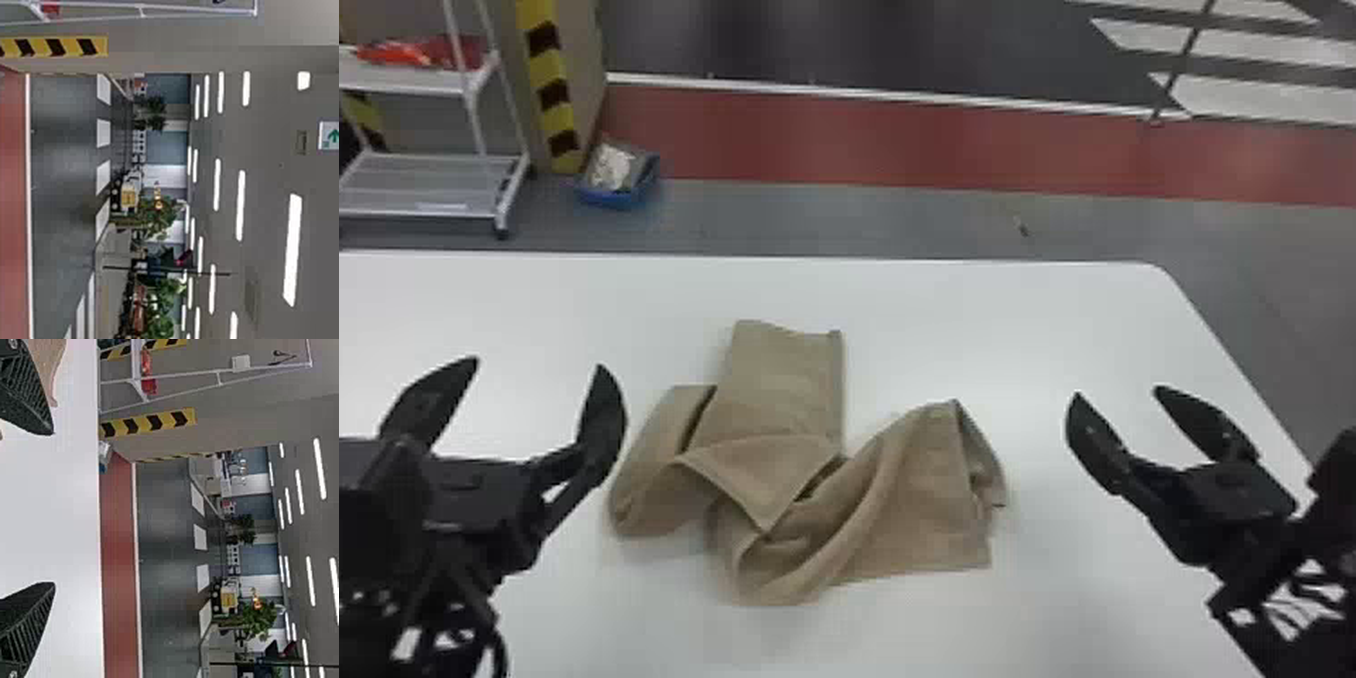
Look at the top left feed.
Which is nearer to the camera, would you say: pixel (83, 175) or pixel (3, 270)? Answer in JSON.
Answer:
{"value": "pixel (3, 270)"}
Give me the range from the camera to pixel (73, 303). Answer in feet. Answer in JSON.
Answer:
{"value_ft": 16.1}
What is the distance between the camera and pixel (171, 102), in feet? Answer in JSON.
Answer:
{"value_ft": 37.9}
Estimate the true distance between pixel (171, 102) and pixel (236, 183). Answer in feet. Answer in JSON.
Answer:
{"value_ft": 17.1}
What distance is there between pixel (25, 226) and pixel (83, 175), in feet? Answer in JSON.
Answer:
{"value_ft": 8.3}
